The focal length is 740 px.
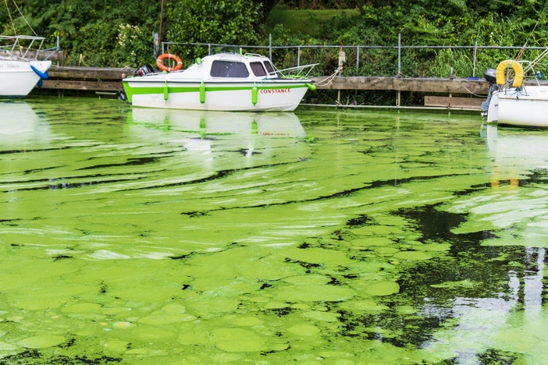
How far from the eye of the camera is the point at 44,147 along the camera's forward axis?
9929 mm

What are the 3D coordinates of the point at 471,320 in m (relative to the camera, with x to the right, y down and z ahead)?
(1.03, 0.72, 3.87)

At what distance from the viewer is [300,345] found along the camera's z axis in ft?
11.6

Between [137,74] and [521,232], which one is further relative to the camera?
[137,74]

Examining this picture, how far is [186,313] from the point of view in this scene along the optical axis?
395cm

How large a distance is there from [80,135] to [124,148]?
1.67 meters

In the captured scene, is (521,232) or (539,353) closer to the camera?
(539,353)

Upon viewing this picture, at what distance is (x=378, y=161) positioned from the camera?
911cm

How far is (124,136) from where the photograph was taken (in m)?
11.3

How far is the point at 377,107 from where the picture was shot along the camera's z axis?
17.2m

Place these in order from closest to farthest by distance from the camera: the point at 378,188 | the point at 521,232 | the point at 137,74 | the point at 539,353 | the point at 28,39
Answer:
the point at 539,353
the point at 521,232
the point at 378,188
the point at 137,74
the point at 28,39

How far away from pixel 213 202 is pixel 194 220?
679 mm

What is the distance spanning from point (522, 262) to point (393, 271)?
90 centimetres

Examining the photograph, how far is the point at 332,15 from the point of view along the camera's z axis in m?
22.0

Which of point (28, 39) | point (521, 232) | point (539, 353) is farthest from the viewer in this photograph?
point (28, 39)

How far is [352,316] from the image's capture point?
12.9 ft

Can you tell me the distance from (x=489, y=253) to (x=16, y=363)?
3.18 m

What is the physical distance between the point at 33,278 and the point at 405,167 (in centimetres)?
522

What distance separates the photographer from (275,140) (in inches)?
435

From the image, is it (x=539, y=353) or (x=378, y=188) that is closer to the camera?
(x=539, y=353)

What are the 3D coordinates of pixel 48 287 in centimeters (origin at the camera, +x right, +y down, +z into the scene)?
(-132, 61, 433)

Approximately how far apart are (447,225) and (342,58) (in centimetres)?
1204

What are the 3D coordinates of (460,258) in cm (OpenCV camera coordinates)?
(125, 51, 499)
